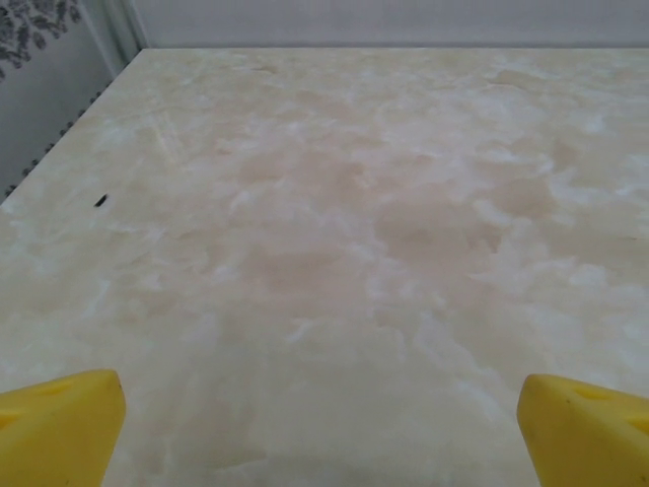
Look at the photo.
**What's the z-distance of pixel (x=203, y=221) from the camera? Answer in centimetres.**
25.5 centimetres

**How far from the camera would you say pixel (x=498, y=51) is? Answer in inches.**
14.5 inches

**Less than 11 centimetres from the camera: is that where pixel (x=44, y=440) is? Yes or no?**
yes

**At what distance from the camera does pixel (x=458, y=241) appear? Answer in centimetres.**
22.9 centimetres

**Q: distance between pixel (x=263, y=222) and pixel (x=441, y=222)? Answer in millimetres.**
109 millimetres

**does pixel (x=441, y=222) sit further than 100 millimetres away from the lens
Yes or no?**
yes

